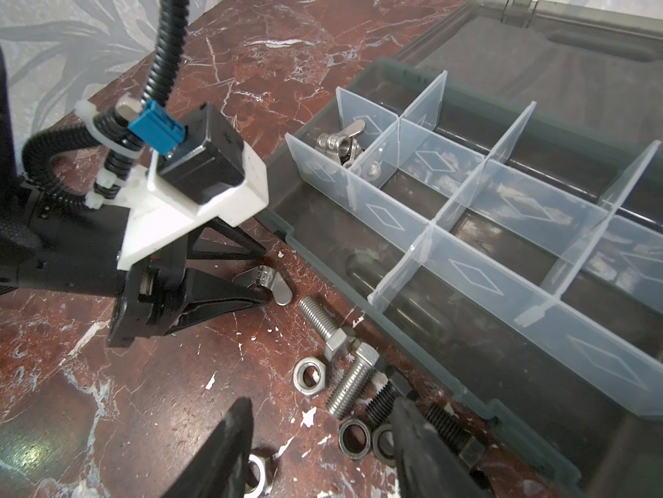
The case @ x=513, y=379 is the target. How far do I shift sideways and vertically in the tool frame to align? right by 5.0 in, then down by 2.5 in
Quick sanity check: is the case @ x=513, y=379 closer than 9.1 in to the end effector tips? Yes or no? yes
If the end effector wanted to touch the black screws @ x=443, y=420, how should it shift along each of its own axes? right by 3.0 in, then down by 2.9 in, then forward by 1.8 in
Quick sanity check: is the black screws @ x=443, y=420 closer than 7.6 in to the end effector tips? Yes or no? yes
